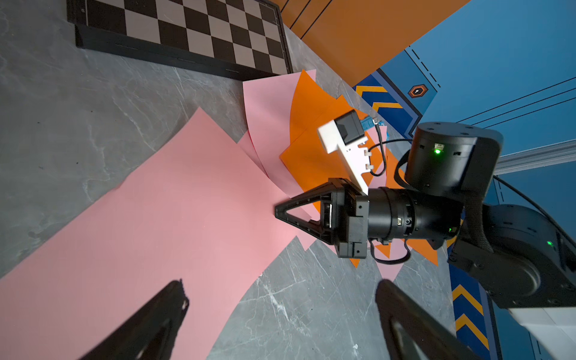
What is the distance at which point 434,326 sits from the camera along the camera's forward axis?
6.7cm

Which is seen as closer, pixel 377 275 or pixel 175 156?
pixel 175 156

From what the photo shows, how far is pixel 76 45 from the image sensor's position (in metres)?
0.244

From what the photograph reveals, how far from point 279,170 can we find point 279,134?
7.0 centimetres

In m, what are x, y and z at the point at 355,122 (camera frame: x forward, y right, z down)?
(0.220, 0.081, -0.055)

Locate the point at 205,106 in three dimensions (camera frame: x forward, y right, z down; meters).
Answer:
(0.319, -0.121, -0.104)

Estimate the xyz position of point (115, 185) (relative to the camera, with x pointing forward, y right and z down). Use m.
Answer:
(0.236, -0.194, 0.009)

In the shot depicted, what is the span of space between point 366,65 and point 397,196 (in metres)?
0.445

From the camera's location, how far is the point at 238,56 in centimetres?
33.1

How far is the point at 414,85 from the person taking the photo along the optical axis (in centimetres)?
56.3

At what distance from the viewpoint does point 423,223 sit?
0.716 ft

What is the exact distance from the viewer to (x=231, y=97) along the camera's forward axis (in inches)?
13.81

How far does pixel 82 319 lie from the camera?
0.198 m

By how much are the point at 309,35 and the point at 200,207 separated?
1.552 ft

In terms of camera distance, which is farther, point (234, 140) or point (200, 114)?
point (234, 140)

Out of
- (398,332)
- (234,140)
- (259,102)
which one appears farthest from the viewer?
(259,102)

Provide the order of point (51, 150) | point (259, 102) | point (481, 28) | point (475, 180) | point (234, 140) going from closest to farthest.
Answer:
point (475, 180) → point (51, 150) → point (234, 140) → point (259, 102) → point (481, 28)

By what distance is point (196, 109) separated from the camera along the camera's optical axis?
0.310 meters

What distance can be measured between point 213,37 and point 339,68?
377 millimetres

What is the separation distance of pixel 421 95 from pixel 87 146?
74.3 centimetres

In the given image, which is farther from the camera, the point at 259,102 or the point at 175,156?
the point at 259,102

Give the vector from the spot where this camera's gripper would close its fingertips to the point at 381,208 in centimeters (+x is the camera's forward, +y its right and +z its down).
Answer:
(12.7, 11.1, -1.7)

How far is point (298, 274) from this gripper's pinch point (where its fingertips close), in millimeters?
273

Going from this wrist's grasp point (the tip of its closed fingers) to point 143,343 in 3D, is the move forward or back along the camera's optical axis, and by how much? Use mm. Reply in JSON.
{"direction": "back", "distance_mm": 28}

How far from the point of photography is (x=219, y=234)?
28.7 centimetres

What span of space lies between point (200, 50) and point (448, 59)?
1.853 feet

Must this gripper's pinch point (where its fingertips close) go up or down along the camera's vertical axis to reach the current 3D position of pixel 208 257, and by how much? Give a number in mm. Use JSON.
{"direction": "down", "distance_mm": 52}
